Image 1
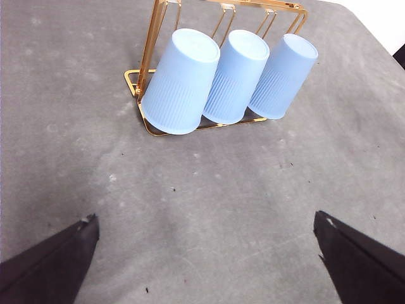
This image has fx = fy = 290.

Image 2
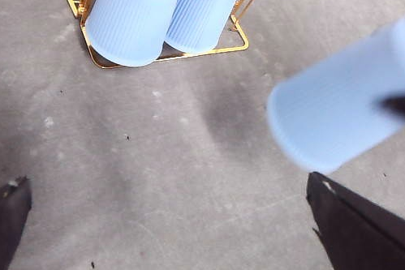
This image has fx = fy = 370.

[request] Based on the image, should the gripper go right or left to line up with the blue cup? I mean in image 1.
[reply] Right.
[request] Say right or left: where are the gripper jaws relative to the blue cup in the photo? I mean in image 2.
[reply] Right.
